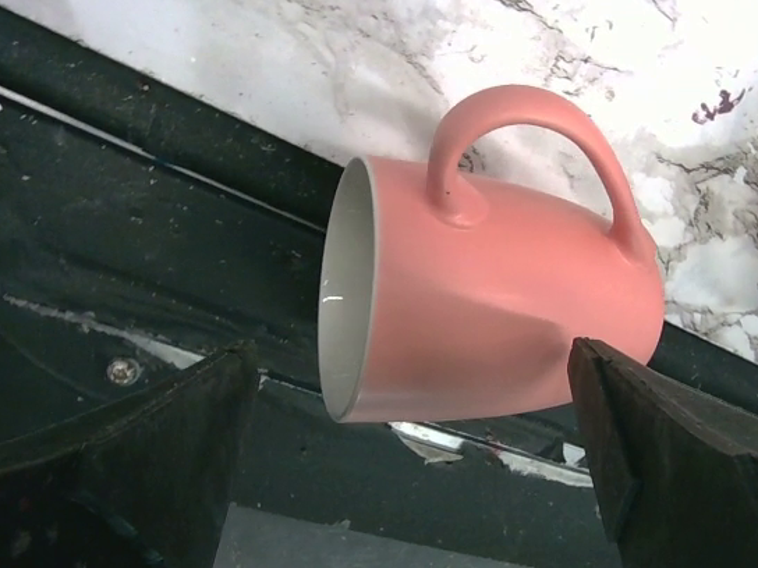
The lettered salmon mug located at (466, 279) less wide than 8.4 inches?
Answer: Yes
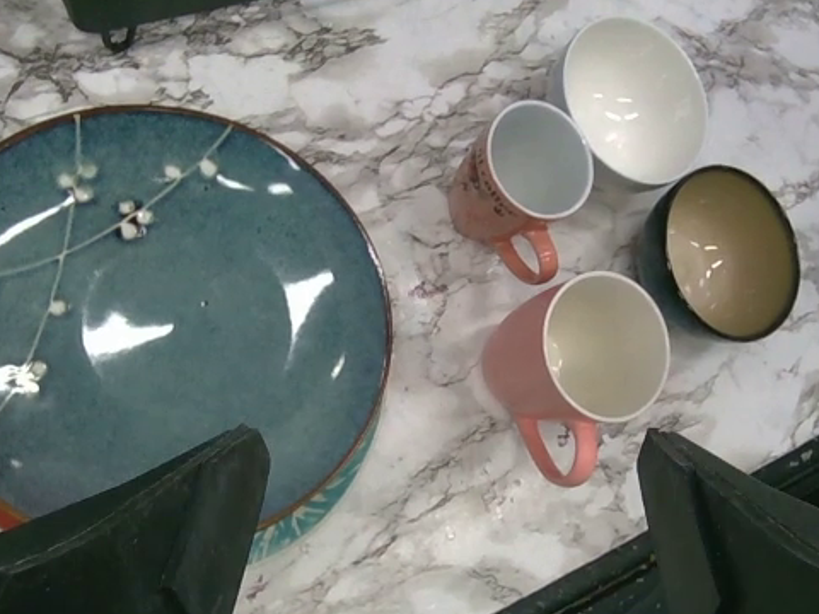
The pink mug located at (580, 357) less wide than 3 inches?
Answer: No
